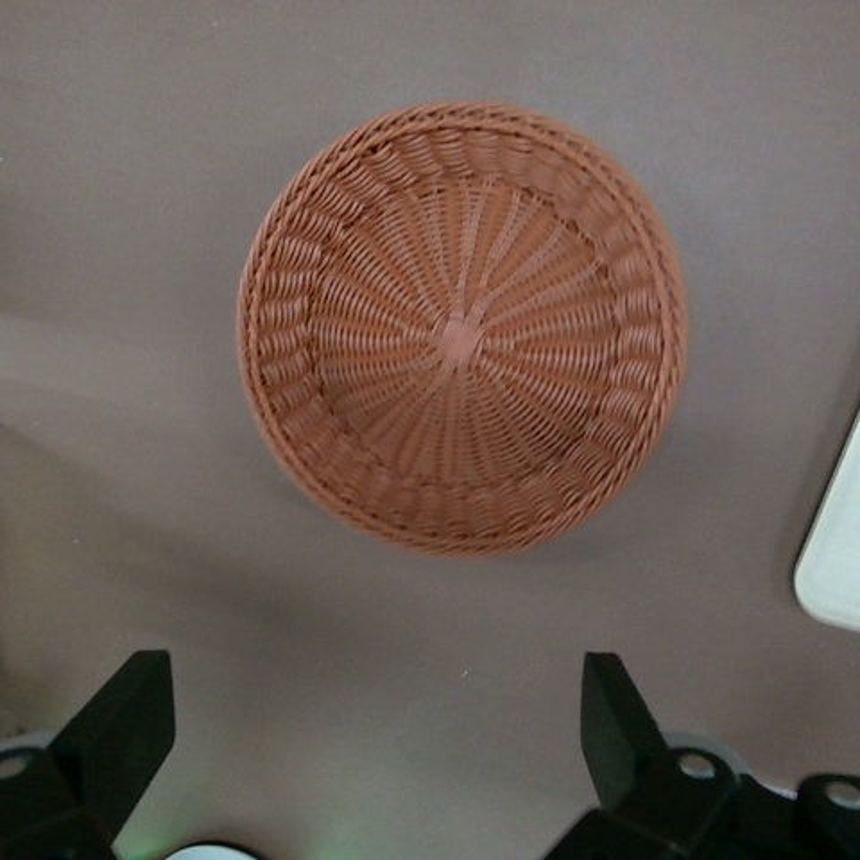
can see the basket - Yes.
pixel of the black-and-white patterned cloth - Not found.
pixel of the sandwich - Sandwich not visible.
